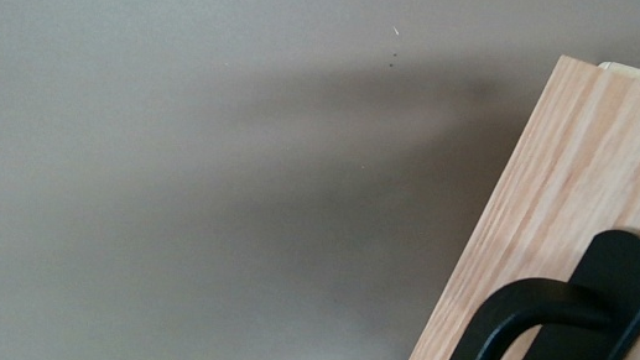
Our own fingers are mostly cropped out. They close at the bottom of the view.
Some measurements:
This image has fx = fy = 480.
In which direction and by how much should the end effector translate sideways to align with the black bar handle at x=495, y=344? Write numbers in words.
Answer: Right by five centimetres
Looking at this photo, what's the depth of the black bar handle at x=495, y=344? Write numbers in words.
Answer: Thirteen centimetres
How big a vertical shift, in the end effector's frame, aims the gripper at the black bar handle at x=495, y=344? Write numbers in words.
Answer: Up by two centimetres
